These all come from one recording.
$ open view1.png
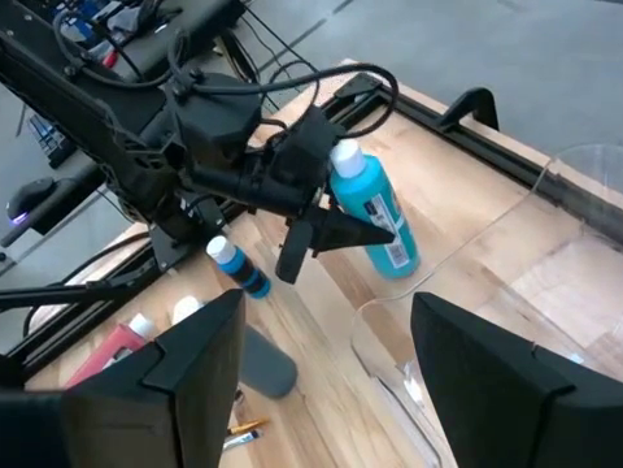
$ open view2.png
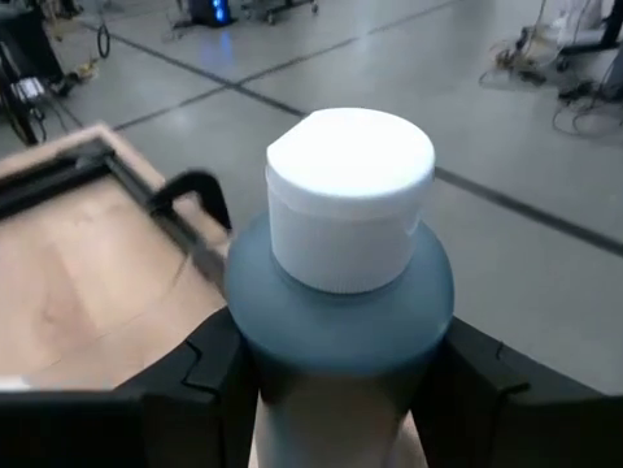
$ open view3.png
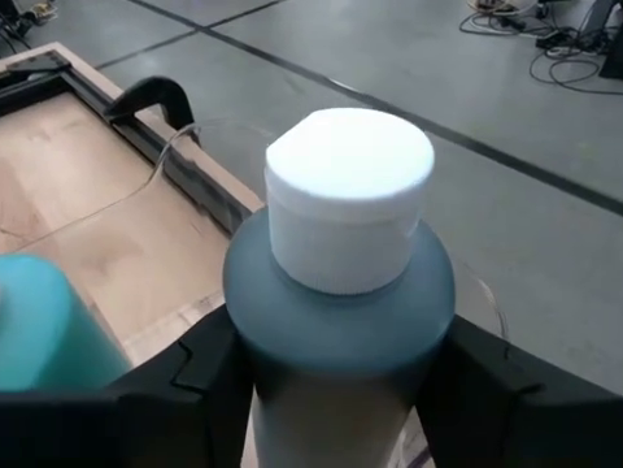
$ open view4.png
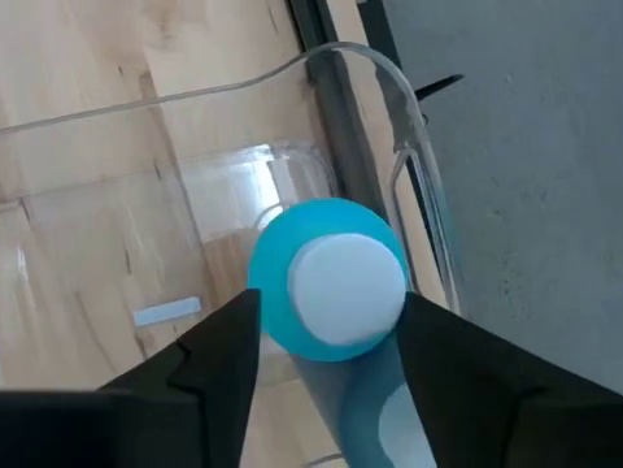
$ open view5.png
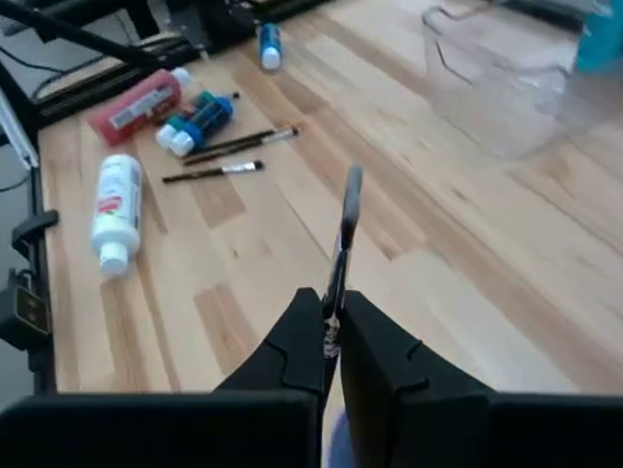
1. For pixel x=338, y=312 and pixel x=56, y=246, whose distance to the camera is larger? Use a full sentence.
Ranking pixel x=338, y=312 and pixel x=56, y=246 by depth, the farther comes out as pixel x=56, y=246.
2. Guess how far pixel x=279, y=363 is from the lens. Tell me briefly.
The distance from the camera to pixel x=279, y=363 is 0.067 meters.
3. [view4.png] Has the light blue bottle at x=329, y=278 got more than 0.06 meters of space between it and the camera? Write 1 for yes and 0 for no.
1
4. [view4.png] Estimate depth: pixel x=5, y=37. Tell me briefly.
Measured from the camera, pixel x=5, y=37 is 0.242 meters away.
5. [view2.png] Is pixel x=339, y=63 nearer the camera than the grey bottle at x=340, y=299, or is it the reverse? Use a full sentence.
Pixel x=339, y=63 and the grey bottle at x=340, y=299 differ in depth, and the closer of them is the grey bottle at x=340, y=299.
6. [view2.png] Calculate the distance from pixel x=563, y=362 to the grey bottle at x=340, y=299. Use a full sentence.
The real-world distance between pixel x=563, y=362 and the grey bottle at x=340, y=299 is approximately 1.399 meters.
